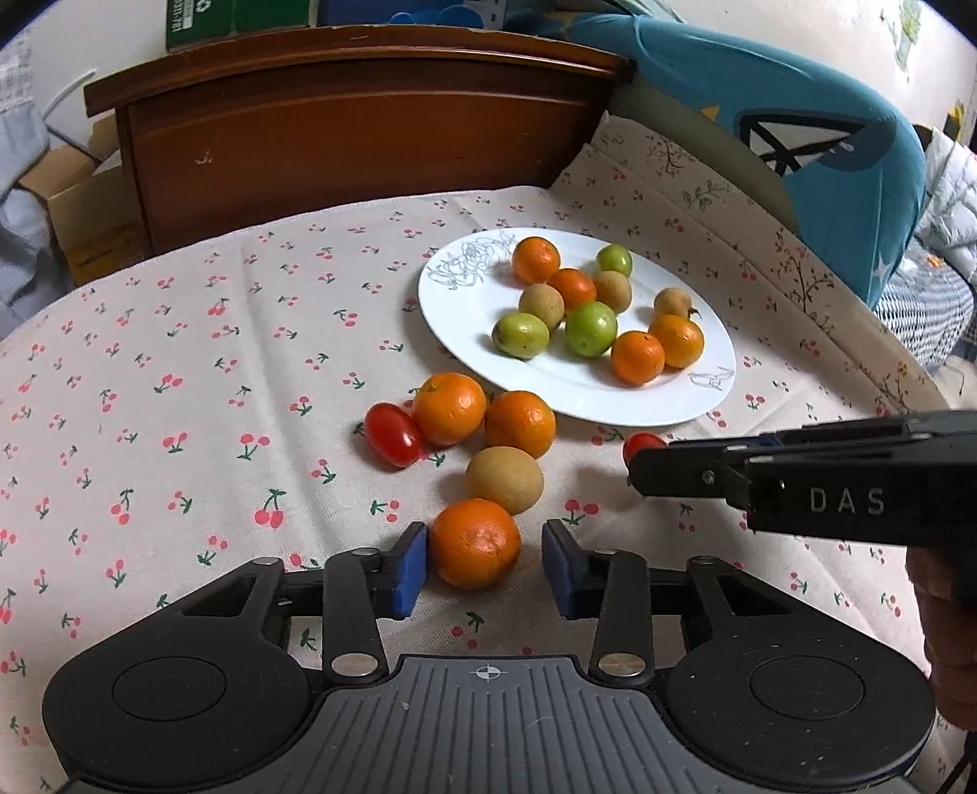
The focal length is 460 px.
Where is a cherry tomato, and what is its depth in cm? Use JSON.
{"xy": [394, 435], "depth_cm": 18.7}
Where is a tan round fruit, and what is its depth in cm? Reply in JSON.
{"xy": [504, 478], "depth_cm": 17.3}
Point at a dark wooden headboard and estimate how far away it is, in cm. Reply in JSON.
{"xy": [367, 123], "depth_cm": 31.4}
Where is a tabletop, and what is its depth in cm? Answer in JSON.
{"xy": [184, 367], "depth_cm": 21.2}
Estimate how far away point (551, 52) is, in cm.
30.6
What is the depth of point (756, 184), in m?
0.281
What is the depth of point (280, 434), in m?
0.194
